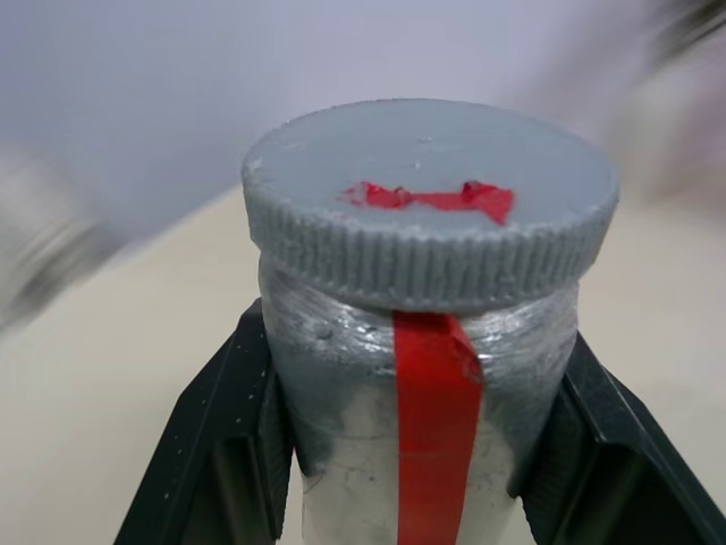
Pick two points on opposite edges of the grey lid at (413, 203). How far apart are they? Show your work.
Physical size ≈ 4.6 cm
Edges: (244, 189), (610, 221)
Apparent size = √((610 − 244)² + (221 − 189)²) = 367 px
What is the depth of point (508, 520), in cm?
7.3
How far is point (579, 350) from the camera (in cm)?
6.8
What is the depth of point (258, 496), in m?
0.062
